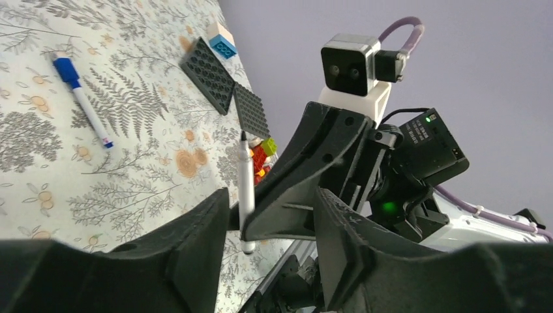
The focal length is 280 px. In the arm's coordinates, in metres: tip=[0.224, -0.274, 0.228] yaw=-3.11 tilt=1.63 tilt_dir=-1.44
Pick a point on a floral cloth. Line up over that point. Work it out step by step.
Floral cloth: at (87, 195)
Going straight down, the gripper lands at: (43, 281)
Error right in the picture ≈ -0.008 m, after correcting for the viewing angle (in raw pixels, the point is right of the landing spot)
Error up in the picture ≈ 0.082 m
Picture right, in the arm's axes = (cos(yaw), sin(yaw)) = (cos(-3.11), sin(-3.11)) = (-1.000, -0.032)
Picture up, in the arm's axes = (-sin(yaw), cos(yaw)) = (0.032, -1.000)
Move = error right × picture right + error up × picture up = -0.008 × (-1.000, -0.032) + 0.082 × (0.032, -1.000) = (0.011, -0.082) m
Goal = tip + move = (0.224, -0.274) + (0.011, -0.082) = (0.235, -0.356) m
Distance to move = √(0.011² + (-0.082)²) = 0.083 m
Lined up already (within 0.02 m)? 0.083 ≥ 0.02, so no
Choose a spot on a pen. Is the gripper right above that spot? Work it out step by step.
Pen: at (62, 62)
Going straight down, the gripper lands at: (43, 281)
Error right in the picture ≈ -0.105 m, after correcting for the viewing angle (in raw pixels, the point is right of the landing spot)
Error up in the picture ≈ 0.189 m
Picture right, in the arm's axes = (cos(yaw), sin(yaw)) = (cos(-3.11), sin(-3.11)) = (-1.000, -0.032)
Picture up, in the arm's axes = (-sin(yaw), cos(yaw)) = (0.032, -1.000)
Move = error right × picture right + error up × picture up = -0.105 × (-1.000, -0.032) + 0.189 × (0.032, -1.000) = (0.111, -0.186) m
Goal = tip + move = (0.224, -0.274) + (0.111, -0.186) = (0.335, -0.460) m
Distance to move = √(0.111² + (-0.186)²) = 0.217 m
Lined up (within 0.02 m)? 0.217 ≥ 0.02, so no
